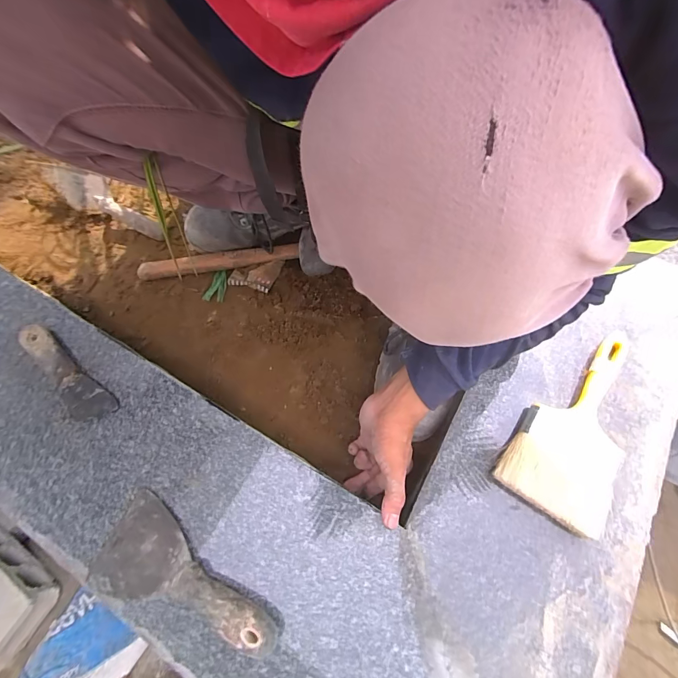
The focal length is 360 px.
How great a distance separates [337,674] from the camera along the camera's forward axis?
32.9 centimetres

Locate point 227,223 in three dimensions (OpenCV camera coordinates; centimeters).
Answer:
(-17.9, -18.7, 58.2)

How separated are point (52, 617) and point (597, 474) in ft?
5.664

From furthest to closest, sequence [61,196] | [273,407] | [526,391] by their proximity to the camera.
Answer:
1. [61,196]
2. [273,407]
3. [526,391]

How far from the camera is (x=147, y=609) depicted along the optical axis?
0.362 metres

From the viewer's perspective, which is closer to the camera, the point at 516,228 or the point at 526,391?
the point at 516,228

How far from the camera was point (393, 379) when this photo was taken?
41.2 cm

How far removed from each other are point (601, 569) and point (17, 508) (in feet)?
2.022

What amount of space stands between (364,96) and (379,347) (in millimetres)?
449

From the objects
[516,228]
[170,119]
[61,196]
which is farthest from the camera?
[61,196]

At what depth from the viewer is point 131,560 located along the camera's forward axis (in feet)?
1.233

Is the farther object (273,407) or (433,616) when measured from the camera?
(273,407)

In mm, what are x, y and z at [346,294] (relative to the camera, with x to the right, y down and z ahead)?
(14, -71, 575)

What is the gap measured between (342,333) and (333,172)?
17.07 inches

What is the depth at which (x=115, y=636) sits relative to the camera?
1.228 metres

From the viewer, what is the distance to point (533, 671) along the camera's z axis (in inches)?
12.47

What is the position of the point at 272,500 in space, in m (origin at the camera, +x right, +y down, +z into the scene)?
(-0.070, 0.174, 0.390)

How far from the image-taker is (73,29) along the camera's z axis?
23.3 centimetres

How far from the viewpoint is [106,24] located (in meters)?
0.242

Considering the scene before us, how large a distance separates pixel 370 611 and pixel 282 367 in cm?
31.8

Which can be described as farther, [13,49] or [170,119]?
[170,119]

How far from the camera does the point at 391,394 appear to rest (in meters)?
0.403

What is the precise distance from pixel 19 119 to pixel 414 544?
0.471 meters
